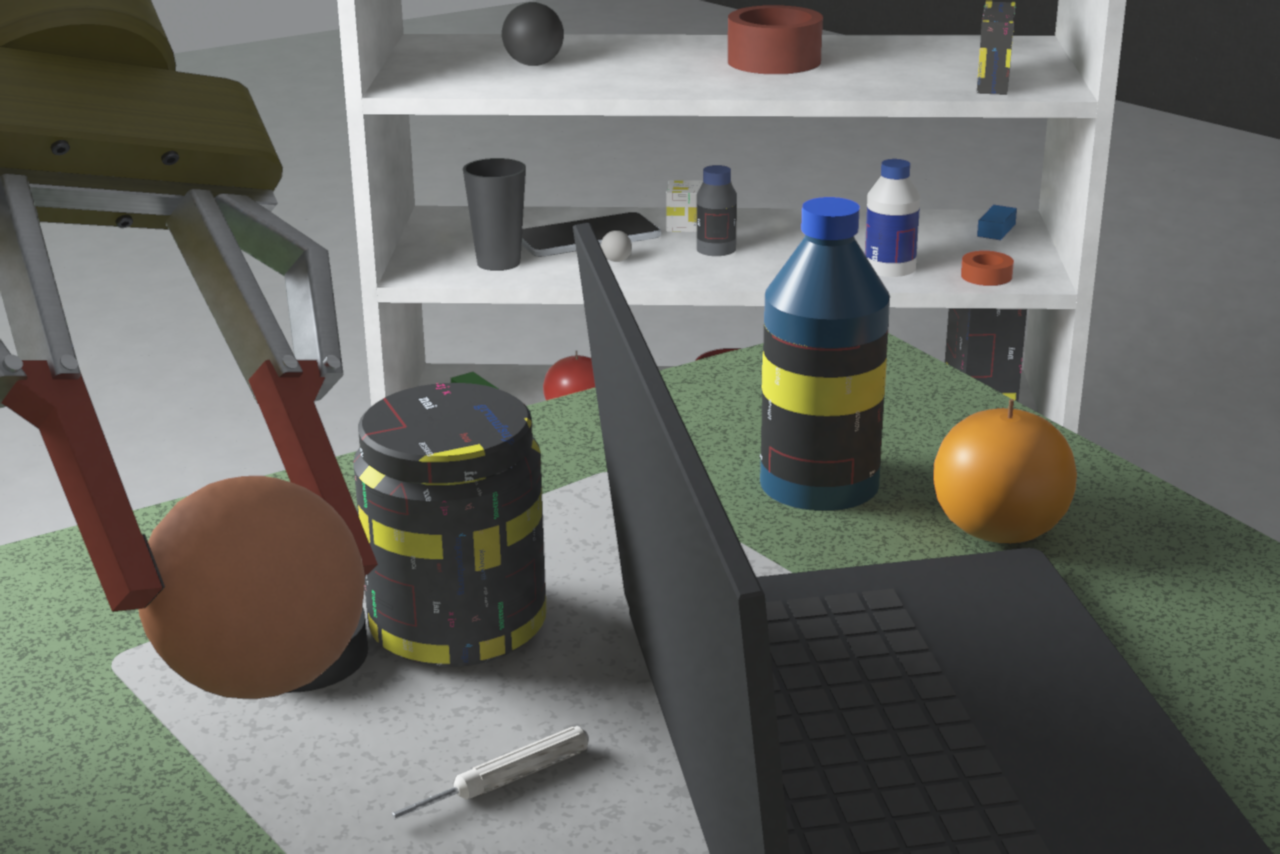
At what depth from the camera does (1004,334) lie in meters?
1.935

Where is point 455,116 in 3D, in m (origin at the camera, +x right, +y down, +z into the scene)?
(-0.469, -0.790, 4.571)

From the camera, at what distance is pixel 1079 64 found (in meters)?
1.848

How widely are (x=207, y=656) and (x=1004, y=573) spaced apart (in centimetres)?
54.7

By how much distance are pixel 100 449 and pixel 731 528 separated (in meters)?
0.197

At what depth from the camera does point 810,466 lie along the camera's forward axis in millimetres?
974

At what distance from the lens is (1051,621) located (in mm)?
860

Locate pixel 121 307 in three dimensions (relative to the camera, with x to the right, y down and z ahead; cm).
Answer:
(-99.8, -23.0, 345.9)

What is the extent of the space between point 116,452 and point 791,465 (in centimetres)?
214.6

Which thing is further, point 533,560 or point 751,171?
point 751,171

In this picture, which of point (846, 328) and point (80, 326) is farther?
point (80, 326)

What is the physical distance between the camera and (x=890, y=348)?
1.180m

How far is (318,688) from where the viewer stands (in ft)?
2.740

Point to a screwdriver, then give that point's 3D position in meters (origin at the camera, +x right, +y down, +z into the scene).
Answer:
(509, 767), at (-0.056, 0.145, 0.765)

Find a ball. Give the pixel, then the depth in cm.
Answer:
(253, 587), 43.0 cm

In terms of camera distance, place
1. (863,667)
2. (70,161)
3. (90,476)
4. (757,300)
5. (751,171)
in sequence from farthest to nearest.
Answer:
1. (751,171)
2. (757,300)
3. (863,667)
4. (70,161)
5. (90,476)

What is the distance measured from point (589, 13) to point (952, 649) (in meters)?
4.904

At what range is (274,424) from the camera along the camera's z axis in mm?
498

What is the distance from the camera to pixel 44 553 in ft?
3.120
